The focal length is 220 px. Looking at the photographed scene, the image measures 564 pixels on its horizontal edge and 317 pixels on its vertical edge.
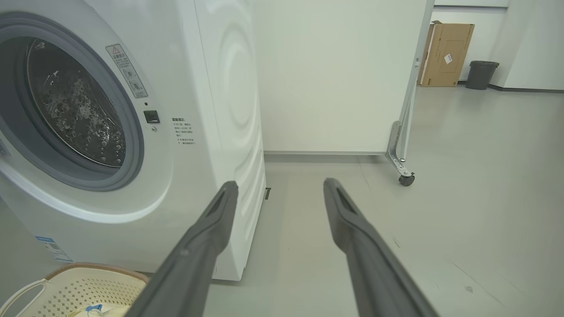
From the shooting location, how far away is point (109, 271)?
481 mm

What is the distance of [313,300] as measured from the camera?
539 millimetres

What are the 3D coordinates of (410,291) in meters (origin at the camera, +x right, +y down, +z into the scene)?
(0.036, 0.037, 0.060)

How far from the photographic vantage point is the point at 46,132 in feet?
1.51

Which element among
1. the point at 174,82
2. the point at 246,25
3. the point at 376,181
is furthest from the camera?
the point at 376,181

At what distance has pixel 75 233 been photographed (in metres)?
0.53

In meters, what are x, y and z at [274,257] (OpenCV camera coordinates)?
(-0.019, 0.297, 0.650)

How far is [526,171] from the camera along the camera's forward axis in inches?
38.29

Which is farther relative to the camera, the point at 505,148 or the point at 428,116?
the point at 428,116

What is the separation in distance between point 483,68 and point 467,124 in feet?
5.29

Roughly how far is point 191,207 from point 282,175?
2.083ft

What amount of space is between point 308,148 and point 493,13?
316.4 centimetres

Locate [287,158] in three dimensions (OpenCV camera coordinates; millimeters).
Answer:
(37, 3, 1183)

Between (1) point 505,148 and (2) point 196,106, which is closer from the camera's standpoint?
(2) point 196,106

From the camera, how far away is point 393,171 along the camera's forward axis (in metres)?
1.04

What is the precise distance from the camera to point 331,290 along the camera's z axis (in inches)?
22.03

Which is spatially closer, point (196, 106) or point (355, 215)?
point (355, 215)

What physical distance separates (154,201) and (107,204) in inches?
5.19

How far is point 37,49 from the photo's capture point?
0.41 m

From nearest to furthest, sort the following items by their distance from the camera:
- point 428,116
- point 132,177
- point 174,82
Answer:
point 174,82 → point 132,177 → point 428,116

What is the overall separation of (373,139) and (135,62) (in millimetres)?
969

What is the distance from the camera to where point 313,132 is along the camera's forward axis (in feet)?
3.38

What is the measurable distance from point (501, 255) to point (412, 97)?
0.65m
